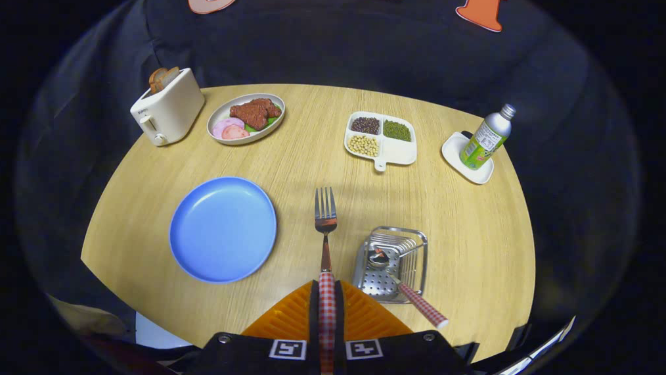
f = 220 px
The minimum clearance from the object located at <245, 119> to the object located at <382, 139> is 5.7 inches.
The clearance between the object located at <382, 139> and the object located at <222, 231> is 7.1 inches.
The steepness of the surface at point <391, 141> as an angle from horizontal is 3 deg.
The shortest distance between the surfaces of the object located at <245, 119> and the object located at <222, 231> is 3.8 inches.
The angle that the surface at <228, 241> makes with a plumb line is 90 deg.
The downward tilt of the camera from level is 61 deg.
